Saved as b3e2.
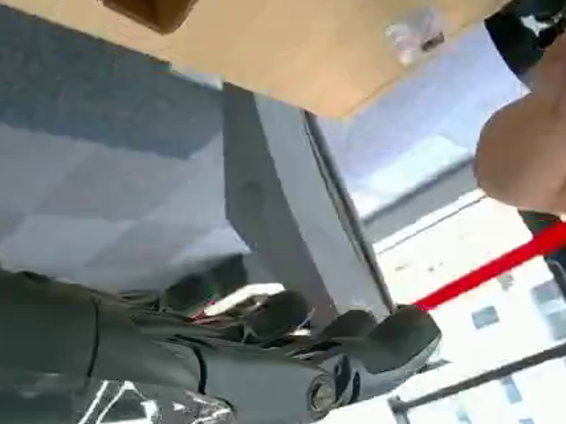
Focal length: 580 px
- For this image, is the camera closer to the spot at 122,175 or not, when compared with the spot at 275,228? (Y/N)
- N
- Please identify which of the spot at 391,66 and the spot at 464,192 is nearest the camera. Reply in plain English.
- It looks like the spot at 391,66 is nearer.
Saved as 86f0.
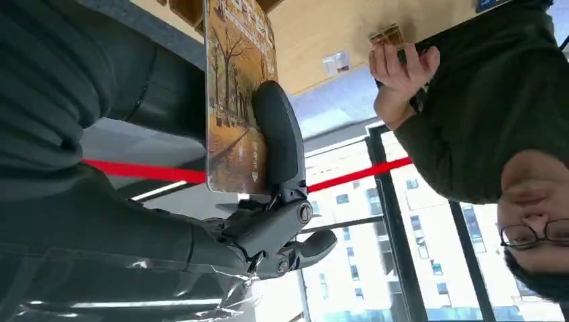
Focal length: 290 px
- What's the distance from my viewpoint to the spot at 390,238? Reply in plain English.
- That's 3.08 meters.
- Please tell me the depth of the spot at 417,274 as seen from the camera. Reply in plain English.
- That's 2.89 meters.
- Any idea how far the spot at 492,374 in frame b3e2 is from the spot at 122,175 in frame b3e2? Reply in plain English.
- Estimated: 2.38 meters.
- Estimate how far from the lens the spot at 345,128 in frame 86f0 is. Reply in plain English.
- Roughly 3.57 meters from the viewpoint.
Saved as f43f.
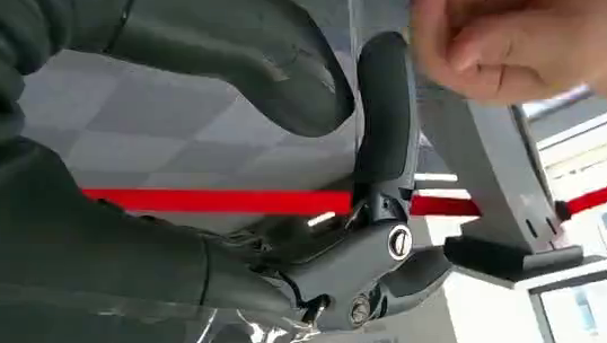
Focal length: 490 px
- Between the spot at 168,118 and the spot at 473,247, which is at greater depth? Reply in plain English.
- The spot at 168,118 is the more distant one.
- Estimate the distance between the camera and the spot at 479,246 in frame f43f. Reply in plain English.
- 1.15 meters.
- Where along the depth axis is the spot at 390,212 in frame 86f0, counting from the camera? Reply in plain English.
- Maybe 3.13 meters.
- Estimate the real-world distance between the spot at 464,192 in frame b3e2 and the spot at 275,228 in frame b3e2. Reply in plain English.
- Somewhere around 2.38 meters.
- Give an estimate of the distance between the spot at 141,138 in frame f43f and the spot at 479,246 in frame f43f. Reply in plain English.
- 1.84 meters or so.
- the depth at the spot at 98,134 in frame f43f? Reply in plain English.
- I'd estimate 2.38 meters.
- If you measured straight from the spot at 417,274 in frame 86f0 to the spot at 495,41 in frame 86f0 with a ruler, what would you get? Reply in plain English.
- The distance is about 2.76 meters.
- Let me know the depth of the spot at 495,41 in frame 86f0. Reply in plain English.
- Close to 0.67 meters.
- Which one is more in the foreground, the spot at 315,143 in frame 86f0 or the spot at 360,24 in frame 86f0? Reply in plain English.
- The spot at 360,24 in frame 86f0 is the nearer one.
